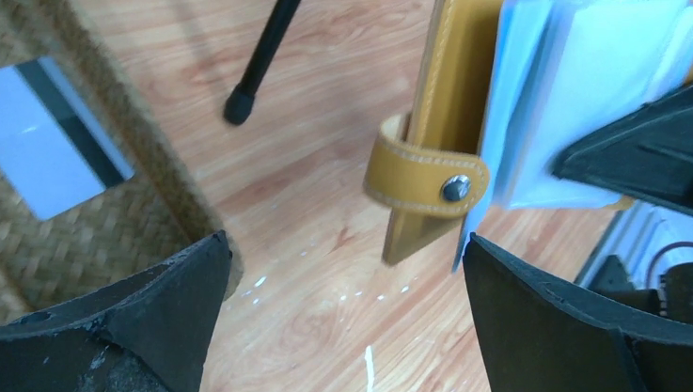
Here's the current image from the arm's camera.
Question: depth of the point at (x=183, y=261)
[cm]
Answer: 11.0 centimeters

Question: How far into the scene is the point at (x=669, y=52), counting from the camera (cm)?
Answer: 16.3 centimeters

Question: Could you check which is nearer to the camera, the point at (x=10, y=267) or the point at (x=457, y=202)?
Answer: the point at (x=457, y=202)

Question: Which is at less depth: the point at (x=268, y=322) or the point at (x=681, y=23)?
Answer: the point at (x=681, y=23)

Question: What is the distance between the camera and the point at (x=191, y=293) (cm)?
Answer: 11.2 centimeters

